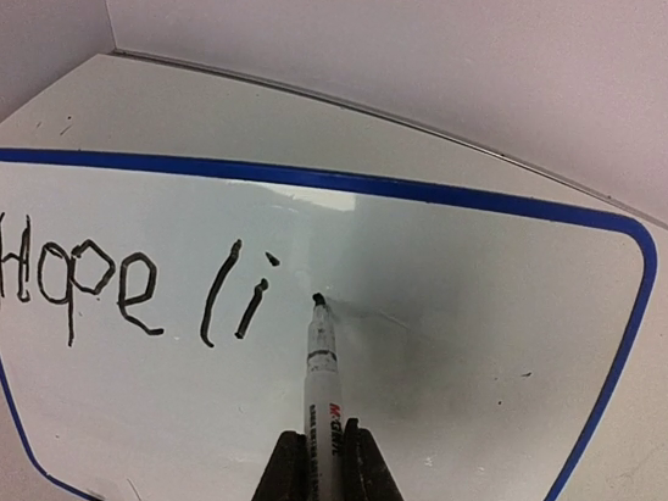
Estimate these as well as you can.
the marker at (323, 365) camera distance: 11.5 cm
farthest of the point at (33, 34) and the point at (582, 9): the point at (33, 34)
distance between the marker at (323, 365) and the point at (517, 289): 7.4 cm
camera proximity the point at (538, 179) vs the point at (607, 238): the point at (607, 238)
closer: the point at (252, 106) or the point at (573, 279): the point at (573, 279)
